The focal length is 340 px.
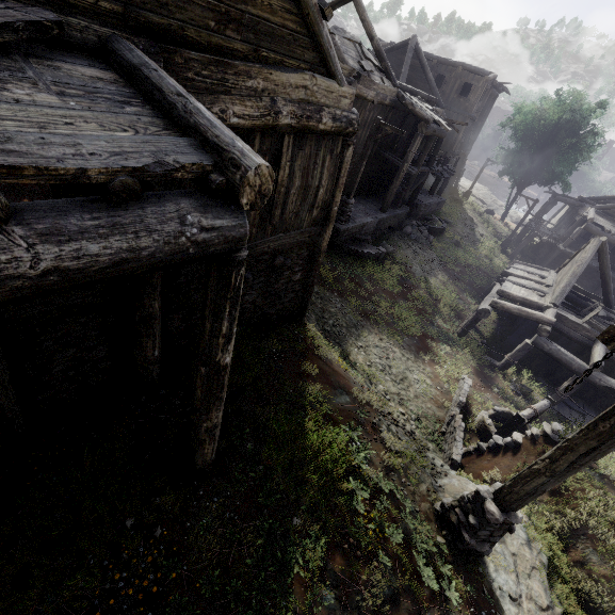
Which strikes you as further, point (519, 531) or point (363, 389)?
point (363, 389)

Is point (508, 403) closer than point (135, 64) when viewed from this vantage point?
No

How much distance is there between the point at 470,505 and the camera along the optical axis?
5.74 metres

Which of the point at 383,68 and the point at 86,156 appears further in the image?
the point at 383,68

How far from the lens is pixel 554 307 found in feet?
54.5

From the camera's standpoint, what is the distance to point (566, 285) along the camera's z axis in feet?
55.9

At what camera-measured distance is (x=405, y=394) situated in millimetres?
12063

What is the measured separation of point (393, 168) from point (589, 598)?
22691 millimetres

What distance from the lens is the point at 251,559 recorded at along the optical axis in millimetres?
4811

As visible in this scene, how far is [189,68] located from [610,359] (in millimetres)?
19297

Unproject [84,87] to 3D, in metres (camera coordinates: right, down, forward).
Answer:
(-1.86, -1.83, 2.82)

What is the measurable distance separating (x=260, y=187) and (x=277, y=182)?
348 centimetres

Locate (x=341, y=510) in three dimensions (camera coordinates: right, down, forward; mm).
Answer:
(577, 3445, 5751)

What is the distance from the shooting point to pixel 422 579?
531 centimetres

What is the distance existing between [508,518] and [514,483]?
0.63 m

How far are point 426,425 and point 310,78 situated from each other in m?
10.2

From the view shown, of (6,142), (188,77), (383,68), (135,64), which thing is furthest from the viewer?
(383,68)

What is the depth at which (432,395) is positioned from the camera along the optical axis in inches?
498

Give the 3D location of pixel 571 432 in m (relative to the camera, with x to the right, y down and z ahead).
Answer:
(6.71, 3.18, 8.81)

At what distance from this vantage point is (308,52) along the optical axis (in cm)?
540

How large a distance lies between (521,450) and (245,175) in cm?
1032

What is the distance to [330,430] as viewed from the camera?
6.61 metres

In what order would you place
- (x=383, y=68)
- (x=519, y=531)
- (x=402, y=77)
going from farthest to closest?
(x=402, y=77) > (x=383, y=68) > (x=519, y=531)
